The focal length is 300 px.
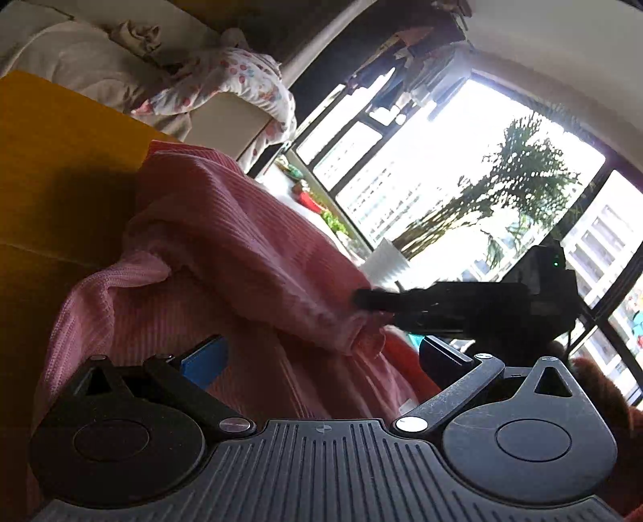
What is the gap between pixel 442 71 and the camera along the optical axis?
1849 millimetres

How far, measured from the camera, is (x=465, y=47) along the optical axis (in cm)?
172.3

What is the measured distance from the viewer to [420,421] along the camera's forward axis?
64 millimetres

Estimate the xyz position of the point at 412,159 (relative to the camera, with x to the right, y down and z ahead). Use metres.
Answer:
(0.870, -1.025, 2.688)

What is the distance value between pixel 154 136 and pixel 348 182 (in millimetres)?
3039

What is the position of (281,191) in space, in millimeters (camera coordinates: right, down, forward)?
(-373, -693, 2728)

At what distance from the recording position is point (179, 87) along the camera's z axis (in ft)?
2.15

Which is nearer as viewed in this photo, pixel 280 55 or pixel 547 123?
pixel 280 55

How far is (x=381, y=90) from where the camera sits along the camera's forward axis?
2.67 m

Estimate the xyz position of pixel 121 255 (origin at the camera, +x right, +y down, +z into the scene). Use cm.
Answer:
(-12.1, -0.7, 15.3)

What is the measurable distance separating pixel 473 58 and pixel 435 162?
1068mm

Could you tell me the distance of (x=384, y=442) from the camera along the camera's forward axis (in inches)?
2.24

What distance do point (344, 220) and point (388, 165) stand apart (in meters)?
0.74

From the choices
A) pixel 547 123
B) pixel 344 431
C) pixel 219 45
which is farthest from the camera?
pixel 547 123

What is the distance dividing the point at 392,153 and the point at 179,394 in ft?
10.31

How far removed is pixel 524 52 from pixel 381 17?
1.69 m

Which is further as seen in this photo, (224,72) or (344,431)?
(224,72)

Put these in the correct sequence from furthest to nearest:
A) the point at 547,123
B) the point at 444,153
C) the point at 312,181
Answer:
the point at 312,181, the point at 444,153, the point at 547,123

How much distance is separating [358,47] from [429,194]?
156.1 cm

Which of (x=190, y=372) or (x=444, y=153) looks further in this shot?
(x=444, y=153)

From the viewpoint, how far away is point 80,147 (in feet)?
0.59

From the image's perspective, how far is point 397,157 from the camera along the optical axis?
2831 millimetres

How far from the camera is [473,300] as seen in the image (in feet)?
0.68
